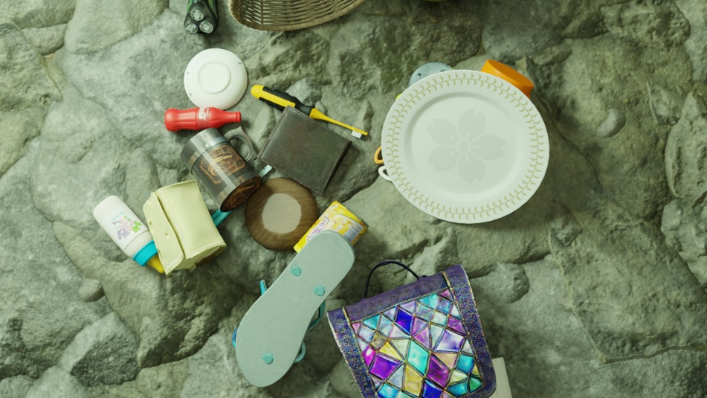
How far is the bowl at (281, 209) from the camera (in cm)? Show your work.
Edges: (302, 185), (256, 241)
Physical size across the line of sight ≈ 11.3 cm
Size in pixels = √((302 - 256)² + (241 - 185)²) = 72 px
Focal length ≈ 680 px
Depth = focal length × physical size / size in pixels = 680 × 11.3 / 72 = 106.7 cm
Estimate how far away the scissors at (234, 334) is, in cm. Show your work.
Edges: (235, 328), (299, 362)
Physical size across the line of sight ≈ 11.2 cm
Size in pixels = √((299 - 235)² + (362 - 328)²) = 72 px
Depth = focal length × physical size / size in pixels = 680 × 11.2 / 72 = 105.8 cm
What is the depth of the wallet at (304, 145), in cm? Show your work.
Edges: (272, 131), (336, 169)
Physical size across the line of sight ≈ 11.6 cm
Size in pixels = √((336 - 272)² + (169 - 131)²) = 74 px
Depth = focal length × physical size / size in pixels = 680 × 11.6 / 74 = 106.6 cm
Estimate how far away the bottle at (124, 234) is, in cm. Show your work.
Edges: (101, 201), (164, 272)
Physical size across the line of sight ≈ 14.8 cm
Size in pixels = √((164 - 101)² + (272 - 201)²) = 95 px
Depth = focal length × physical size / size in pixels = 680 × 14.8 / 95 = 105.9 cm
